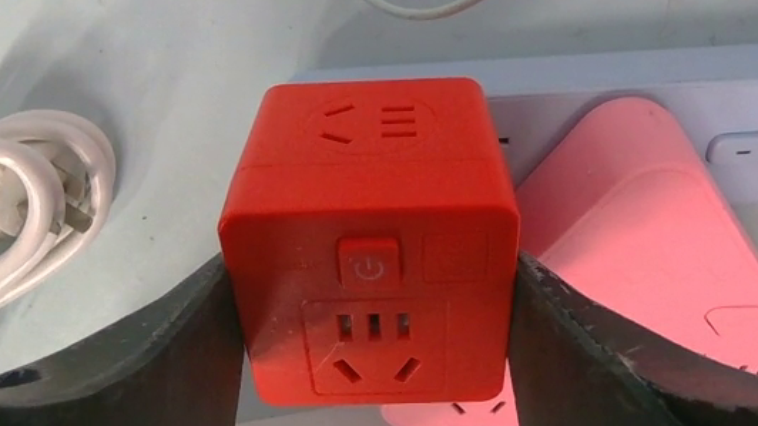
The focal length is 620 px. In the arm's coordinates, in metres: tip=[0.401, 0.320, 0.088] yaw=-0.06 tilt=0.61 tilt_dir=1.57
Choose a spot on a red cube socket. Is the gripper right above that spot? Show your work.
Red cube socket: pixel (371, 221)
Where the gripper would land: (376, 259)
Error right in the picture ≈ 0.001 m
Error up in the picture ≈ 0.020 m
Picture right, in the arm's axes = (cos(yaw), sin(yaw)) = (cos(-0.06), sin(-0.06)) = (0.998, -0.060)
Picture up, in the arm's axes = (-sin(yaw), cos(yaw)) = (0.060, 0.998)
Move = error right × picture right + error up × picture up = 0.001 × (0.998, -0.060) + 0.020 × (0.060, 0.998) = (0.002, 0.020) m
New position = tip + move = (0.401, 0.320) + (0.002, 0.020) = (0.403, 0.340) m
Length of the move = √(0.002² + 0.020²) = 0.02010 m
Lined up (within 0.02 m)? 0.02010 ≥ 0.02, so no
